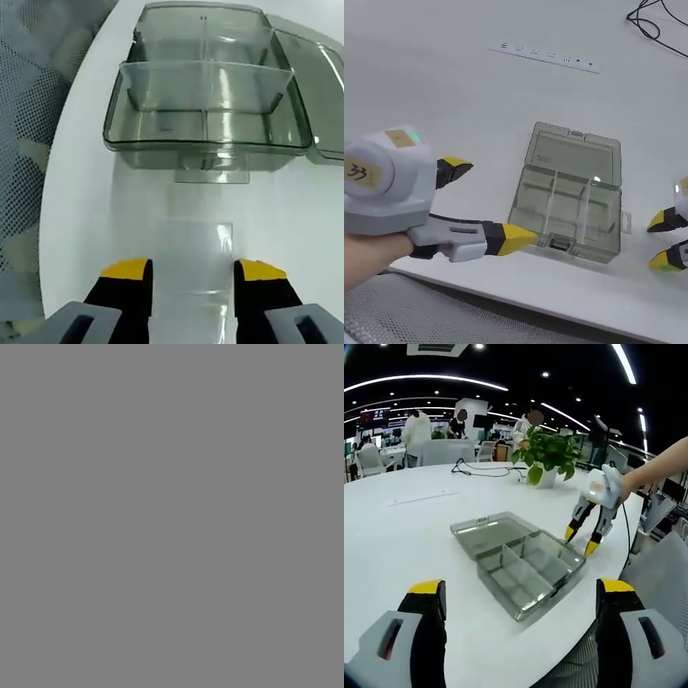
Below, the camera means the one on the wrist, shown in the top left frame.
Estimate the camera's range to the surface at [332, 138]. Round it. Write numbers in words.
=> Eleven centimetres.
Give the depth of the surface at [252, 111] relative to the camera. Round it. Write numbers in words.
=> Fifteen centimetres.
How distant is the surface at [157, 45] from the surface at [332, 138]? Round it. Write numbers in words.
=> Nineteen centimetres.
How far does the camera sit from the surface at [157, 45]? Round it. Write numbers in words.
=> Nineteen centimetres.
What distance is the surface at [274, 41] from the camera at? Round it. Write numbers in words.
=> Thirteen centimetres.
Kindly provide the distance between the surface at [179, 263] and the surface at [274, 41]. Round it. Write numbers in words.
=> Nineteen centimetres.
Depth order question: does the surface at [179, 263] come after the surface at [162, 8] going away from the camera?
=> Nope.
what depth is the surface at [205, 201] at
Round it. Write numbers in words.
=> Thirteen centimetres.
